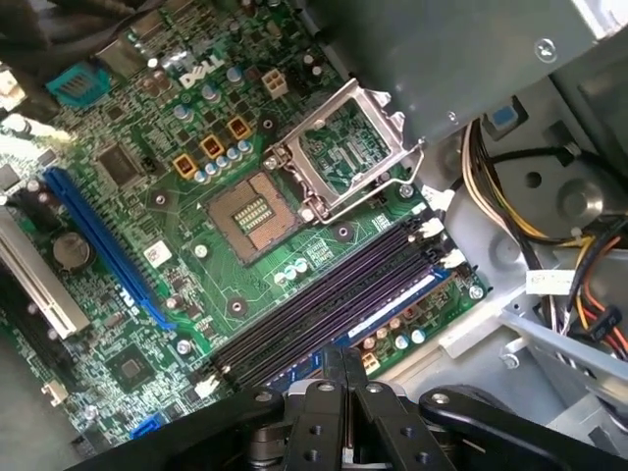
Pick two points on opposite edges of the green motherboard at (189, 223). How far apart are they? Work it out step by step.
True size ≈ 16.0 cm
Edge pixels: (77, 109), (272, 309)
Apparent size = sqrt((272 - 77)^2 + (309 - 109)^2) = 279 px
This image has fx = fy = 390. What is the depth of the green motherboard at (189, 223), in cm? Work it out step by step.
Distance from the camera = focal length * true size / apparent size = 390 * 16.0 / 279 = 22.4 cm
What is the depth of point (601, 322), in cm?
20.3
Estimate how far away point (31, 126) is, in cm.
21.8
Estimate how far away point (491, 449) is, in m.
0.09
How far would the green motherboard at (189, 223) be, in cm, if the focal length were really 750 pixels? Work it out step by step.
Distance from the camera = focal length * true size / apparent size = 750 * 16.0 / 279 = 43.0 cm
